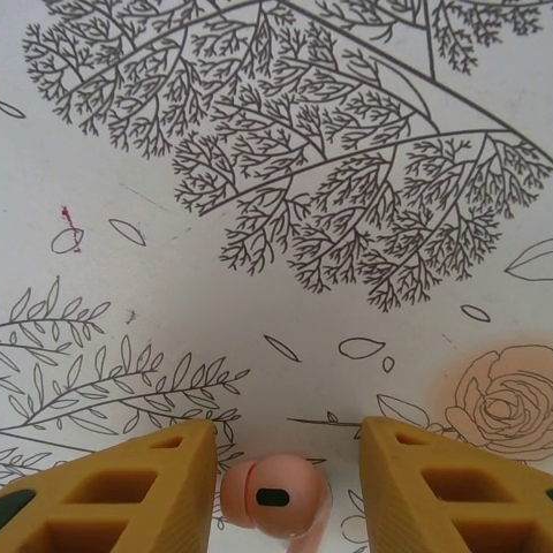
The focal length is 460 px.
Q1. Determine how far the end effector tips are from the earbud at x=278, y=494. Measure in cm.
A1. 1.1cm

